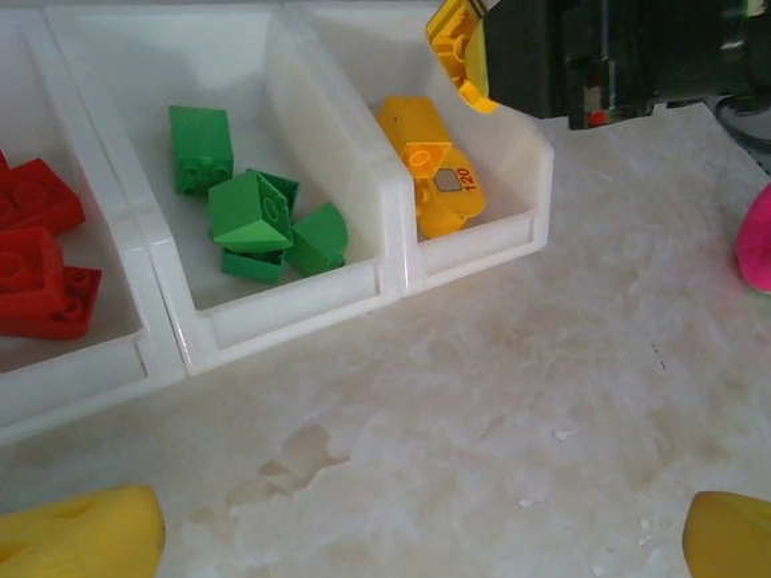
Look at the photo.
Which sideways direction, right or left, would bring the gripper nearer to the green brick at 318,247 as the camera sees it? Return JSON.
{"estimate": "left"}
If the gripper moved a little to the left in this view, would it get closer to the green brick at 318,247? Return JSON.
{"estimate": "yes"}
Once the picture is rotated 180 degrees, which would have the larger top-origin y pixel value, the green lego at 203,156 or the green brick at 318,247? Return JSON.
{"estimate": "the green lego"}
